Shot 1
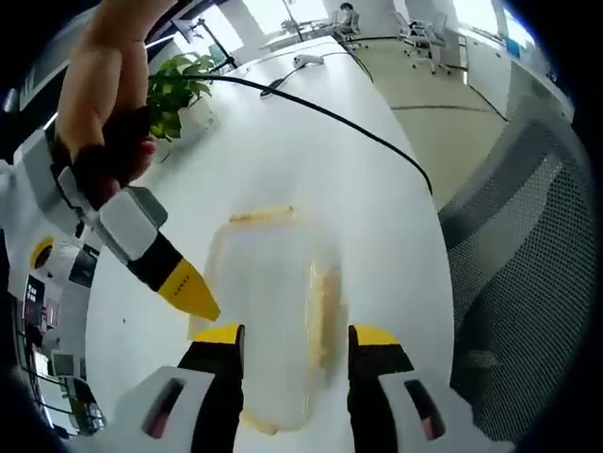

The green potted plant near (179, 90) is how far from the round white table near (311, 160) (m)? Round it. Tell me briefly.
About 0.47 m apart.

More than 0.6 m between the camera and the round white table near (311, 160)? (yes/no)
No.

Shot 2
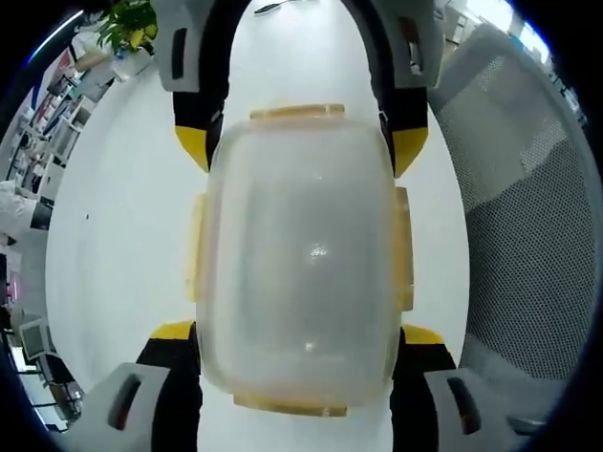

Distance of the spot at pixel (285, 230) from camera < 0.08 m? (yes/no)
No.

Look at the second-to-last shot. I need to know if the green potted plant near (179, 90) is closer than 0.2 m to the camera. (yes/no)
No.

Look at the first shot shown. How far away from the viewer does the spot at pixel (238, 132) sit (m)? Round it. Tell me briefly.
About 0.43 m.

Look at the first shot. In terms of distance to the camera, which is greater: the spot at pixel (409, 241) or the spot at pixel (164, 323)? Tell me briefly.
Looks like the spot at pixel (164, 323).

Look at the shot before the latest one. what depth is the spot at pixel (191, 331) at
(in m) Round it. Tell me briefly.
0.23 m from the camera.

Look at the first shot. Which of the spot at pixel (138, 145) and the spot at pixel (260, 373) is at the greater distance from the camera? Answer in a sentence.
It's the spot at pixel (260, 373).

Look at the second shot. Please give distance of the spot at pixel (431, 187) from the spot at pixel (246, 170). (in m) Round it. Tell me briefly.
Approximately 0.17 m.

